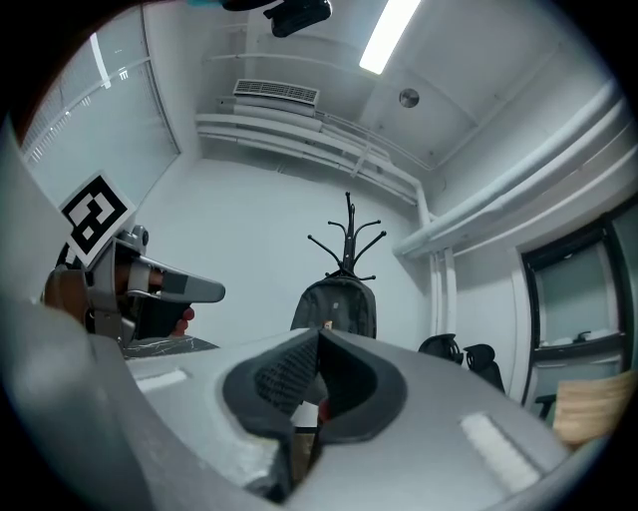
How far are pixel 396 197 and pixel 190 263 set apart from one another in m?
2.61

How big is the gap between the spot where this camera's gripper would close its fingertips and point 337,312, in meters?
0.45

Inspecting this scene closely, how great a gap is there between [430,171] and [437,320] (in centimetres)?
184.1

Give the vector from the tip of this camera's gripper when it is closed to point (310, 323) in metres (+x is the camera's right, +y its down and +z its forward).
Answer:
(-0.028, 0.213, 0.428)

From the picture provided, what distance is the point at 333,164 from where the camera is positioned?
1.54 m

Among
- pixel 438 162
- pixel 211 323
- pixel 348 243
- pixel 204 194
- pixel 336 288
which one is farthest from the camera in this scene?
pixel 438 162

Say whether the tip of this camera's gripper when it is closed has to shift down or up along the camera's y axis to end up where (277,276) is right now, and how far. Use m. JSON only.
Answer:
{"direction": "down", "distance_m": 0.151}

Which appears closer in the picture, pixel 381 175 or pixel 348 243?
pixel 348 243

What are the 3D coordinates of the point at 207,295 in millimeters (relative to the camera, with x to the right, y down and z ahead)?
(-111, 42, 126)

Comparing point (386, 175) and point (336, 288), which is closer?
point (336, 288)

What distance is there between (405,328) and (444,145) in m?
2.33

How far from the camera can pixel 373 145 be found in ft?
4.75

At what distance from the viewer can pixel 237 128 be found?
1.24m

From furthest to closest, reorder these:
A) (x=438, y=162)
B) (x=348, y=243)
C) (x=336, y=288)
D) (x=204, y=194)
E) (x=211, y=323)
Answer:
(x=438, y=162)
(x=204, y=194)
(x=211, y=323)
(x=348, y=243)
(x=336, y=288)

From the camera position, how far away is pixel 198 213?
4.079 ft

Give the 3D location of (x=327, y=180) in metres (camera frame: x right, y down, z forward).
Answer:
(0.094, -0.913, 1.767)

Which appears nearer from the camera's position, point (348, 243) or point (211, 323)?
point (348, 243)

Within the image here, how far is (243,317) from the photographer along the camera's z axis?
108.6cm

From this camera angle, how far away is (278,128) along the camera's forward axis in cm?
121.9

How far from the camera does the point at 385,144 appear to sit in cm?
147.3

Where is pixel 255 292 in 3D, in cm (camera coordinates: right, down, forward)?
(-53.4, 33.0, 117.4)

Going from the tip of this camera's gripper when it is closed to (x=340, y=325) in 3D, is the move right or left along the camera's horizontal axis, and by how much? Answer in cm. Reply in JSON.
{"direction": "right", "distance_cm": 7.8}

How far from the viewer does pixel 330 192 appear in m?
1.72

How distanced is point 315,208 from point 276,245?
1.939 ft

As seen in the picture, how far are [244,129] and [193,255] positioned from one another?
1402mm

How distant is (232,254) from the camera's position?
1220 millimetres

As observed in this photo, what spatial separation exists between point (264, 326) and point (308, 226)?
100.8 cm
